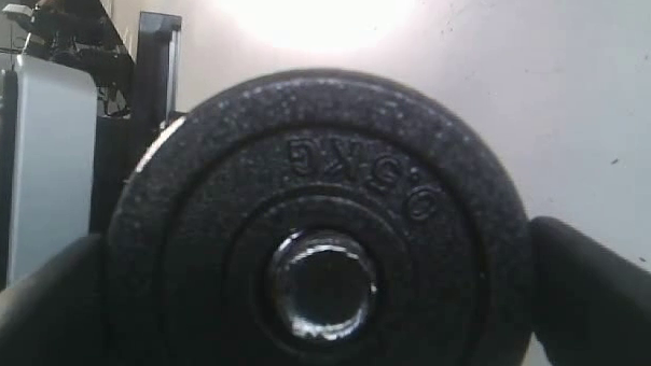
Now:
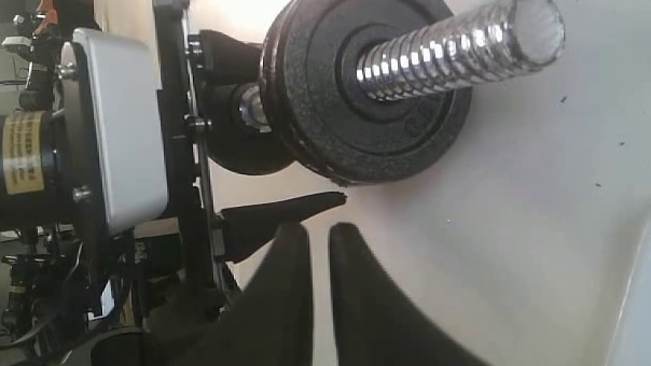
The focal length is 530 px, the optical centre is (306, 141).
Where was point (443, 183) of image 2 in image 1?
hidden
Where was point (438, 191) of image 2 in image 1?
hidden
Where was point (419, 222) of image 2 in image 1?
hidden
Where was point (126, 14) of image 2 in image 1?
[134, 0]
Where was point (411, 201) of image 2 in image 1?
hidden
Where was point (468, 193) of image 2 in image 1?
hidden
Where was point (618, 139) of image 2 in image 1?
out of view
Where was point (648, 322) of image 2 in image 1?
out of view
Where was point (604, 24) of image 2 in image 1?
out of view
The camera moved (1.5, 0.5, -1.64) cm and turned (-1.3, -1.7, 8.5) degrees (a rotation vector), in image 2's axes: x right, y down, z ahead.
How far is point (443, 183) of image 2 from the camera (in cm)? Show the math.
In image 1: hidden, so can't triangulate
Depth ≈ 25.0 cm
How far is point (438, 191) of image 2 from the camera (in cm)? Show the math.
In image 1: hidden, so can't triangulate
Depth ≈ 25.4 cm
